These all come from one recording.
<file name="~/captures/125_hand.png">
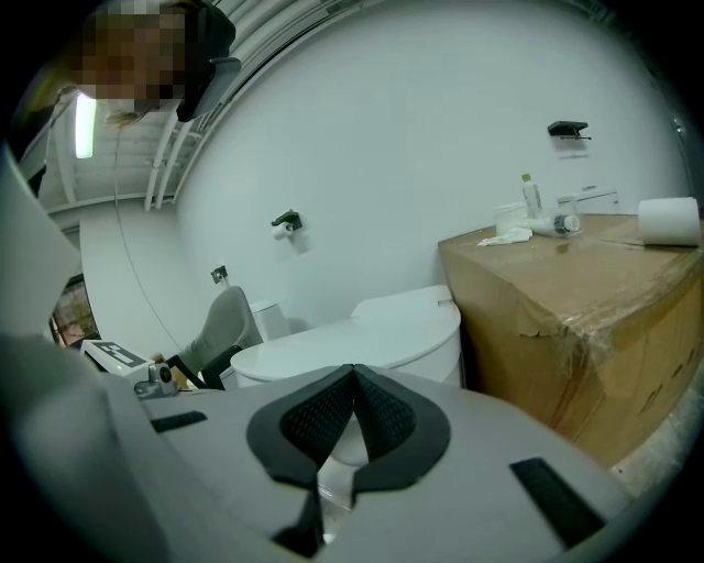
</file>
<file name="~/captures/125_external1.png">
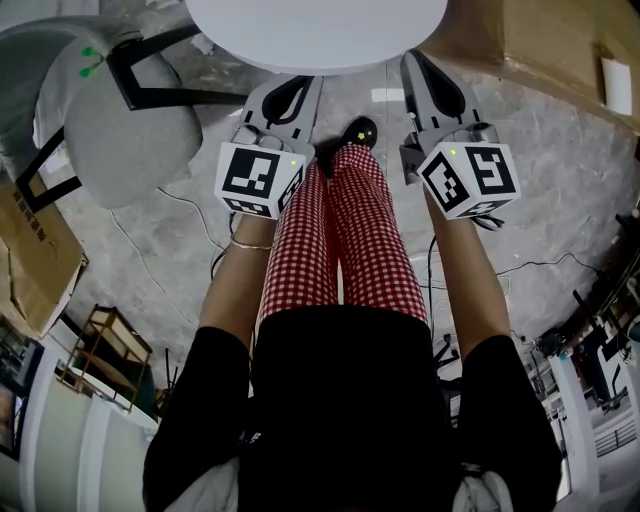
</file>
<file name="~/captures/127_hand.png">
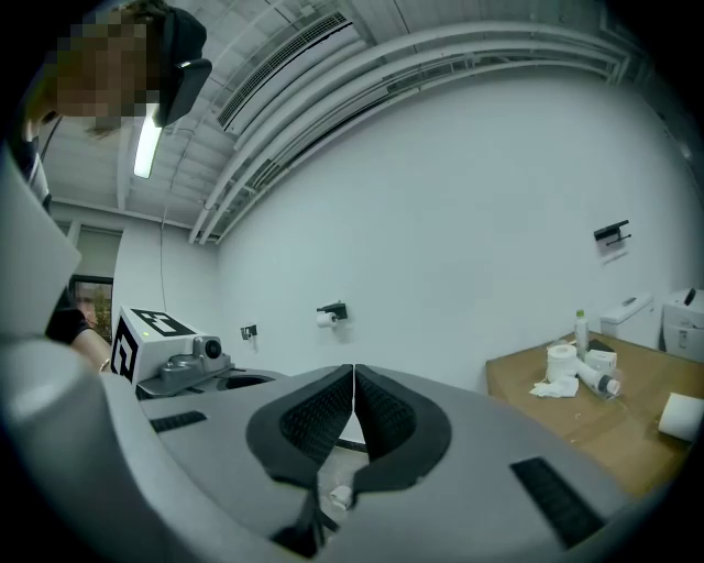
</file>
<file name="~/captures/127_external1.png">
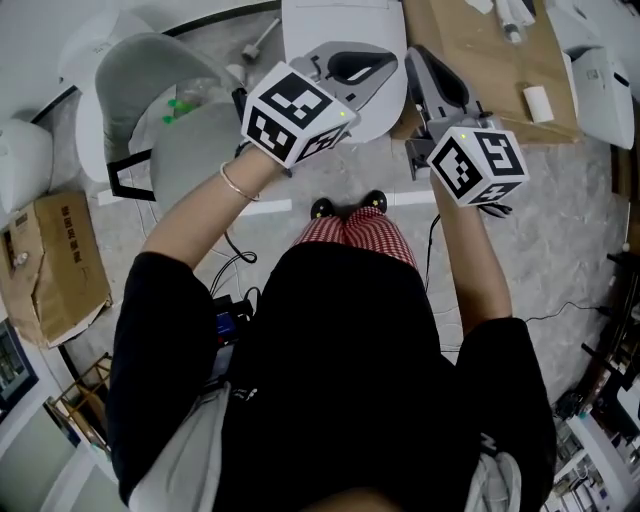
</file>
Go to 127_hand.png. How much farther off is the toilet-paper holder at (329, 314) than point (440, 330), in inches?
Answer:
8.8
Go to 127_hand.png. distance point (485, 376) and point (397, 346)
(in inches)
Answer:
19.2
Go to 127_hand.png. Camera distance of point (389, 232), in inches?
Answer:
36.7
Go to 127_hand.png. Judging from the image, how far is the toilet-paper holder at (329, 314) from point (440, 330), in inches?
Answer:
24.7
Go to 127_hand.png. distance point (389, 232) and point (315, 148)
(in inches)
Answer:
42.8
